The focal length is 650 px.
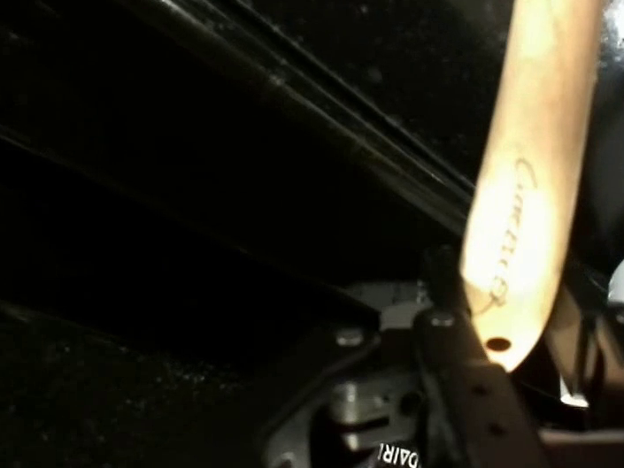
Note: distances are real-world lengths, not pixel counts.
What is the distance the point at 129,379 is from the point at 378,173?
18.3 cm

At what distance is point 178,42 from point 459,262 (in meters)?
0.182

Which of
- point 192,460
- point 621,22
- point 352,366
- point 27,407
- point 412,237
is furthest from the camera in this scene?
point 412,237

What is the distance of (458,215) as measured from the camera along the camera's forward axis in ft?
1.291

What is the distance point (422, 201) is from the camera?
14.80 inches

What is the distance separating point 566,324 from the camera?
14.2 cm

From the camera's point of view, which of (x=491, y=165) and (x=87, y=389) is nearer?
(x=491, y=165)

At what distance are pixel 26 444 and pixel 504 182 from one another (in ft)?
0.516

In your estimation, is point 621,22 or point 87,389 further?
point 621,22

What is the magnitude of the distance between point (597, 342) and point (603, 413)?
0.014 meters

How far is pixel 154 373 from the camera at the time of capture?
0.748 feet

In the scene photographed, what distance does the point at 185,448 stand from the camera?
0.307 feet

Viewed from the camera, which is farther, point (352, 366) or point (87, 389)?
point (87, 389)

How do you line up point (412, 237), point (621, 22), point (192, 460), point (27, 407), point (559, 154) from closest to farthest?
point (192, 460) → point (559, 154) → point (27, 407) → point (621, 22) → point (412, 237)

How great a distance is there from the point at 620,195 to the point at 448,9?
190 mm

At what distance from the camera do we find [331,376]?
0.107m

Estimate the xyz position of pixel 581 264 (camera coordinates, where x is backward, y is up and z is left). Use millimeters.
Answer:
(-477, -23, -206)

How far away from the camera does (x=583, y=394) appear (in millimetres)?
133

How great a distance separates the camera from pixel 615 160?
357mm

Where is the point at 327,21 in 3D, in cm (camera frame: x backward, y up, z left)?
(-29.1, 9.5, -0.7)

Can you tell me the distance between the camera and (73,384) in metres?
0.211

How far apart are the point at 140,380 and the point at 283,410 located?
0.452ft

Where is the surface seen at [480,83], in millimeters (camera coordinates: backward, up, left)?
(-313, 74, -83)
